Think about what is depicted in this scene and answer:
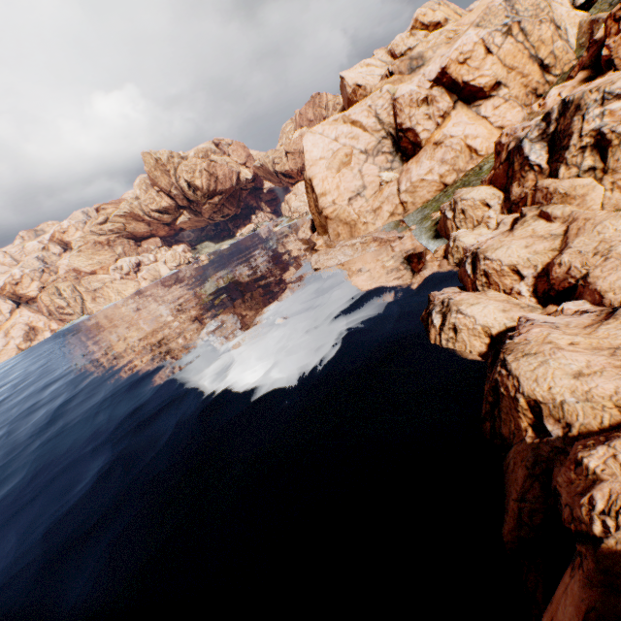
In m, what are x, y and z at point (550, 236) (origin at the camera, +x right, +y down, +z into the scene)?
(14.61, -4.52, 18.89)

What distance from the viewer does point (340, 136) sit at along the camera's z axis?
59.4 m

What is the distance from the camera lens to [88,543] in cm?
1662

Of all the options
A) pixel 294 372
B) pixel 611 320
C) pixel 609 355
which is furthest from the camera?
pixel 294 372

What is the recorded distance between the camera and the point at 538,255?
18094 mm

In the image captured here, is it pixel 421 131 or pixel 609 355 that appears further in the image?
pixel 421 131

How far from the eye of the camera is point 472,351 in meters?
17.3

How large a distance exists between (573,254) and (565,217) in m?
5.81

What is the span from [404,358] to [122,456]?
70.0 feet

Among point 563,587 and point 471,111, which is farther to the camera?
point 471,111

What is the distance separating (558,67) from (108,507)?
76.0m

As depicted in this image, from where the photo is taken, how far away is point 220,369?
95.1 feet

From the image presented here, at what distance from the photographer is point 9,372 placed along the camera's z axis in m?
79.9

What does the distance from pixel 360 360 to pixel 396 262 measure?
678 inches

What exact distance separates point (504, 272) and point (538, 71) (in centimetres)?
5013

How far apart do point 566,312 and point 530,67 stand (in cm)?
5416

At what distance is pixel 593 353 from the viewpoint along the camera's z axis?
9.52 meters

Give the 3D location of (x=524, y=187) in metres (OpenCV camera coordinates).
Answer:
(16.55, -9.49, 24.02)

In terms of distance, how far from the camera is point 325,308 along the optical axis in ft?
103

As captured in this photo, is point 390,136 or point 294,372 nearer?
point 294,372

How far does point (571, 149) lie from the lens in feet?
68.2

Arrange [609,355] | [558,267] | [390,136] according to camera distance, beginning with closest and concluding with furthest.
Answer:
[609,355], [558,267], [390,136]

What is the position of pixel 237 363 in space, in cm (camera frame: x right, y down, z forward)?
(-675, 487, 2859)
